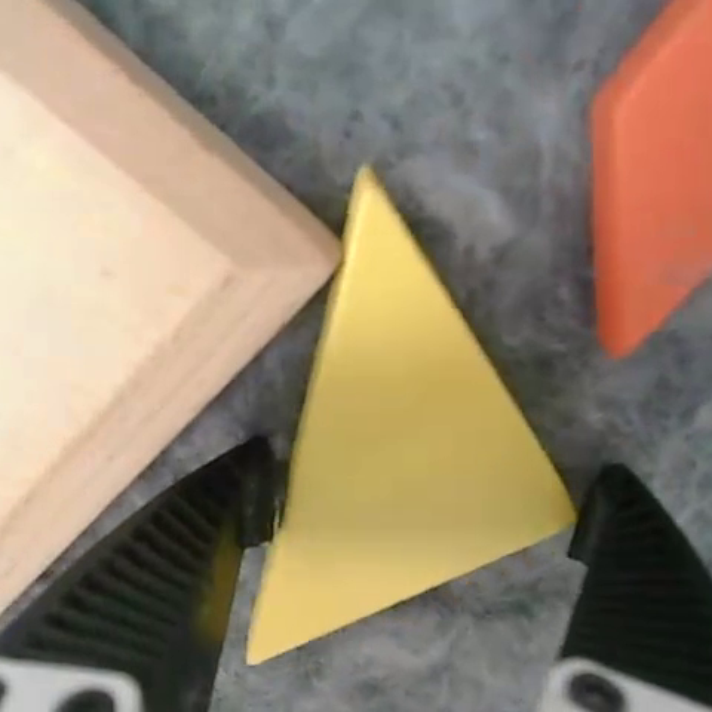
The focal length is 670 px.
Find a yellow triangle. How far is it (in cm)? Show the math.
Location: (405, 401)
Endpoints: (302, 414), (559, 474)
Span in pixels = √((559 - 302)² + (474 - 414)²) = 264 px
Actual span ≈ 4.3 cm
Depth = focal length · actual span / span in pixels = 670 · 4.3 / 264 = 10.9 cm
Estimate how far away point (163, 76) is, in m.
0.089
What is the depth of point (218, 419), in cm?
11.5
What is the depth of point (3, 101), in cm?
9.0
